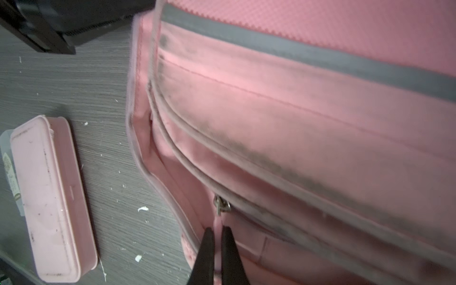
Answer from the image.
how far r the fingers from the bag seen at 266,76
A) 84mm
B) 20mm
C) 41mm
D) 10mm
A
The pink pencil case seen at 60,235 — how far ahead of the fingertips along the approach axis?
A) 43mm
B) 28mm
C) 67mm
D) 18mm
C
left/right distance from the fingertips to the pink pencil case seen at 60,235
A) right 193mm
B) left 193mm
B
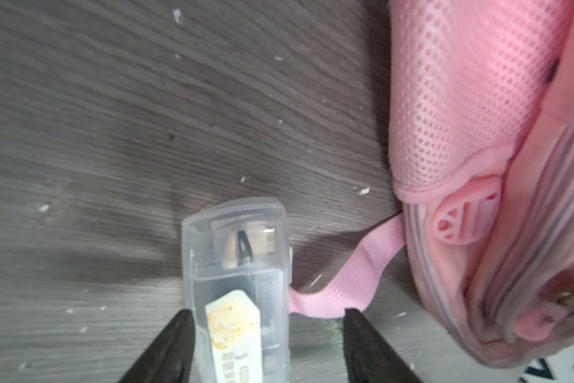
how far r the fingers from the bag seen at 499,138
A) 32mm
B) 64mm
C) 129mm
C
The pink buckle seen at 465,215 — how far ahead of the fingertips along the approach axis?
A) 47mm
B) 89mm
A
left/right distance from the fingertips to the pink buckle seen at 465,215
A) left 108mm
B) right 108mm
B
